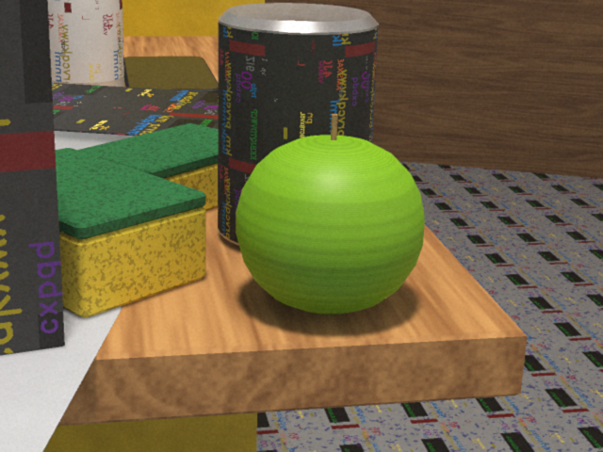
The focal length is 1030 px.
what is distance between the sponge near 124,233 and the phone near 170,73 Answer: about 46.8 cm
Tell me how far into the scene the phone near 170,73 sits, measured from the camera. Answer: about 85.9 cm
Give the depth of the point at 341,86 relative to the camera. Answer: about 45.4 cm
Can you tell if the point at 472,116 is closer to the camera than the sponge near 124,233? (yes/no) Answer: no
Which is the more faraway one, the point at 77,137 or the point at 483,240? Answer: the point at 483,240
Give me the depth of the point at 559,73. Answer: about 354.6 cm
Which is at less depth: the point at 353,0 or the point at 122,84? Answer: the point at 122,84
